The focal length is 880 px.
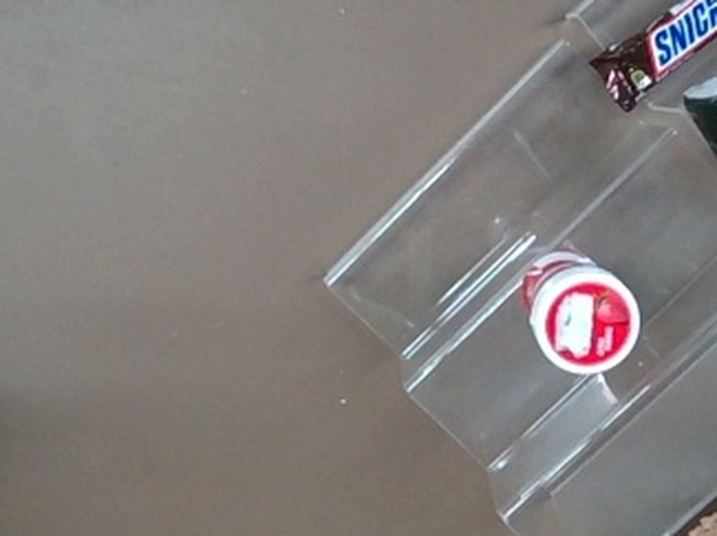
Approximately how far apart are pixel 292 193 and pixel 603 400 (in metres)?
0.250

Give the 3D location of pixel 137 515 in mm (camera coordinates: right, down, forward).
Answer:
(-161, 181, 658)

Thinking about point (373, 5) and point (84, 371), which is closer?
point (373, 5)

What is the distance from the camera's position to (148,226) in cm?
62.1

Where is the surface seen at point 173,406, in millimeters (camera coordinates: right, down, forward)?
(-133, 100, 643)

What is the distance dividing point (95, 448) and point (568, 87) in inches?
16.63

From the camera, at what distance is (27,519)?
0.668 meters

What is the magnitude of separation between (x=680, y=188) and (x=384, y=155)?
0.667 ft

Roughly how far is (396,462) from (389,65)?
28.2 centimetres

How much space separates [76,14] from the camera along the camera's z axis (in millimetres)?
600

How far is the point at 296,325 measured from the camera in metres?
0.624

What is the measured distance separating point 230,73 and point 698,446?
38.5 cm

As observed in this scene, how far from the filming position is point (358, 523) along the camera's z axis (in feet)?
2.118

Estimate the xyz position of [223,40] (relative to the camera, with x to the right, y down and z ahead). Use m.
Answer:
(-0.089, -0.152, 0.593)

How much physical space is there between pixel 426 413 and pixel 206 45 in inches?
11.61

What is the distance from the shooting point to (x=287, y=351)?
0.628 m

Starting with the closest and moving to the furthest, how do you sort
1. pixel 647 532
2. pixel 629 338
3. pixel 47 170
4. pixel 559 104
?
pixel 629 338, pixel 647 532, pixel 559 104, pixel 47 170

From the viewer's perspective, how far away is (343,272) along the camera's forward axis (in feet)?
1.984

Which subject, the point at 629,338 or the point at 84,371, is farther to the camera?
the point at 84,371

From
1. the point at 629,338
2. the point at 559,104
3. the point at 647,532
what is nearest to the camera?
the point at 629,338

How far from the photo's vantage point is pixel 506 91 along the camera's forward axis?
1.905ft

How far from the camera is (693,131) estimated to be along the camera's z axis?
57.4 centimetres

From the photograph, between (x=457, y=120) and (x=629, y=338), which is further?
(x=457, y=120)
